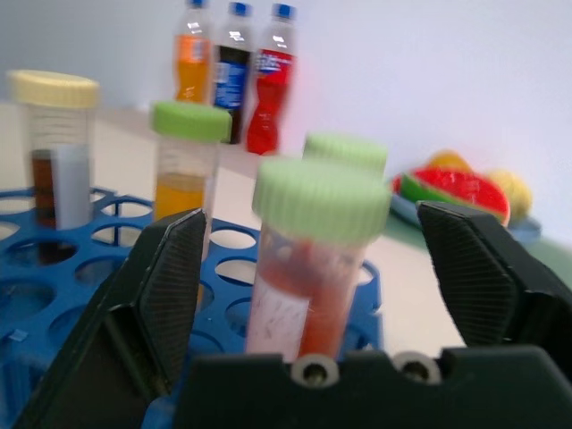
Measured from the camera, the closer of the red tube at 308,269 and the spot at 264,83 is the red tube at 308,269.
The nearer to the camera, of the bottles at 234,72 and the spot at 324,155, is the spot at 324,155.
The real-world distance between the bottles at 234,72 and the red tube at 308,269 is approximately 61 centimeters.
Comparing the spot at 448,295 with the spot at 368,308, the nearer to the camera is the spot at 448,295.
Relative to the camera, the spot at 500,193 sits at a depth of 44 centimeters.
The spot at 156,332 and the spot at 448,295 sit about 7 centimeters from each other.
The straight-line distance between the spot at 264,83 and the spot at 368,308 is 52 centimeters.
